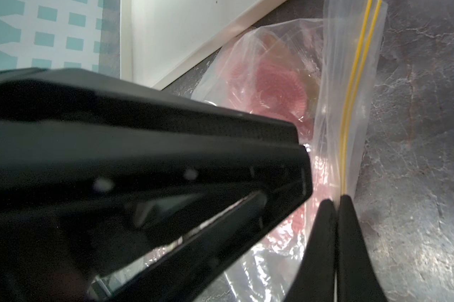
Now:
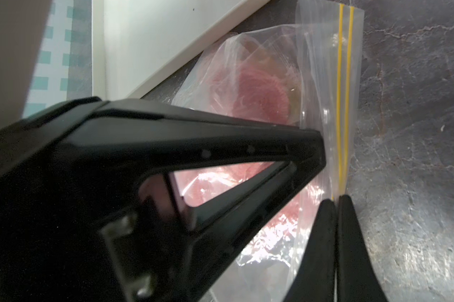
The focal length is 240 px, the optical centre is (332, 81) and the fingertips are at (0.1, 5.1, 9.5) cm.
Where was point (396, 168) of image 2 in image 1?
[425, 177]
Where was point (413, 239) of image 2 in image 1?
[441, 254]
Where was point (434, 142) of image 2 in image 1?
out of view
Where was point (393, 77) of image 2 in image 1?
[425, 80]
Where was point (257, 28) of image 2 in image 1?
[276, 22]
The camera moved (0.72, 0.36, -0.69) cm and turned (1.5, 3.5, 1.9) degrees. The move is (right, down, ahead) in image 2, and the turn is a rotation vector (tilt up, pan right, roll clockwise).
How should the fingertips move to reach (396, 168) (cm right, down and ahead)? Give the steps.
Match in image 1: (425, 177)
Lens distortion: small
Corrected for the turn = (425, 177) rotated by (-1.5, -3.5, -1.9) degrees = (413, 179)
Disparity in x = 413 - 396 = 17 px
Pixels from centre = 413 - 332 = 81 px
Depth = (focal length * move right - pixels from centre * move ahead) / disparity = (240 * 0.72 - 81 * (-0.69)) / 17 = (172.8 - (-55.89)) / 17 = 228.69 / 17 = 13.5 cm
Right of the camera ~ 3.6 cm
Down from the camera ~ 4.5 cm
From the fingertips = (right, down, depth) - fingertips = (3.6, 4.5, 13.5) - (0.1, 5.1, 9.5) = (3.5, -0.6, 4.0) cm
If I closed now, would that point be between the fingertips? no
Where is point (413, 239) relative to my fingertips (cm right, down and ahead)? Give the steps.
Match in image 1: (441, 254)
Lens distortion: small
Corrected for the turn = (441, 254) rotated by (-1.5, -3.5, -1.9) degrees = (431, 256)
Disparity in x = 431 - 413 = 18 px
Pixels from centre = 431 - 332 = 99 px
Depth = (focal length * move right - pixels from centre * move ahead) / disparity = (240 * 0.72 - 99 * (-0.69)) / 18 = (172.8 - (-68.31)) / 18 = 241.11 / 18 = 13.4 cm
Right of the camera ~ 4.5 cm
Down from the camera ~ 8.3 cm
From the fingertips = (right, down, depth) - fingertips = (4.5, 8.3, 13.4) - (0.1, 5.1, 9.5) = (4.4, 3.2, 3.9) cm
If I closed now, would that point be between the fingertips? no
